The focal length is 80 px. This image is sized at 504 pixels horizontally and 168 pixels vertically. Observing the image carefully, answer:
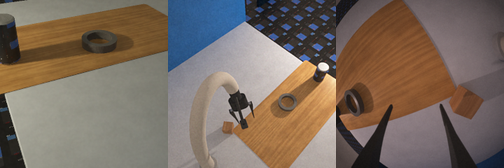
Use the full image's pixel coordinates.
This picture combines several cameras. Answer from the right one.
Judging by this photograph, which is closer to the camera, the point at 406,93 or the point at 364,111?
the point at 406,93

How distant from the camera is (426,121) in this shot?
211 millimetres

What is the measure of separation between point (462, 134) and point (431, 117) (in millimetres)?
129

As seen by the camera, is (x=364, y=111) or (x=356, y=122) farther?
(x=356, y=122)

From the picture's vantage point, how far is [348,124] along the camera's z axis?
30.4cm

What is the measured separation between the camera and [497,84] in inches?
6.21

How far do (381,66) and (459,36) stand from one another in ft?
0.689

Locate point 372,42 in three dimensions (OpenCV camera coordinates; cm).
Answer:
(-13.8, -12.0, 18.7)

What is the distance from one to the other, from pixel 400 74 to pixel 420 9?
18.6 centimetres

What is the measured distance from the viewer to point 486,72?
0.523ft

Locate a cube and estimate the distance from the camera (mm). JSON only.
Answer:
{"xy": [465, 102], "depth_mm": 134}

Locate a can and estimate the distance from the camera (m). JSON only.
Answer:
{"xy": [337, 112], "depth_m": 0.266}

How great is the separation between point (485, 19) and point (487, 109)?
276 millimetres

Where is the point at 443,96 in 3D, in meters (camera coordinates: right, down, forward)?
(0.056, 0.030, 0.187)

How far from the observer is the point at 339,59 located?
0.223 metres

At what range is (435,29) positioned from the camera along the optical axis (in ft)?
0.524

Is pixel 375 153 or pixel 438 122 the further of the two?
pixel 438 122

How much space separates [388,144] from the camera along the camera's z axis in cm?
26.7

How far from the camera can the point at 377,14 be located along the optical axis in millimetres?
166
